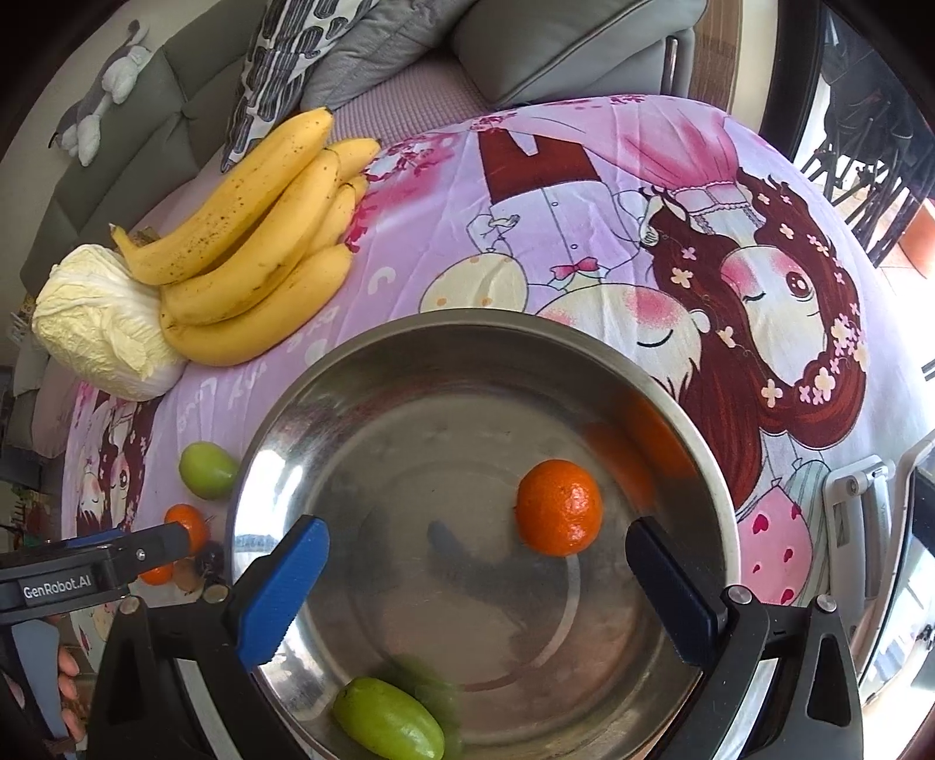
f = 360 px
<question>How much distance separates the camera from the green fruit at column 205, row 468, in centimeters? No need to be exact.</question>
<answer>about 18 cm</answer>
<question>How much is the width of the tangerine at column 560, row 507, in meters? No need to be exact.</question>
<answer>about 0.03 m</answer>
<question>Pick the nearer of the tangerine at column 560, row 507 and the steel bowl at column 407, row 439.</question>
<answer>the tangerine</answer>
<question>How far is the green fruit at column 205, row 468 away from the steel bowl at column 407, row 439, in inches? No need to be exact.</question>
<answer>about 5 in</answer>
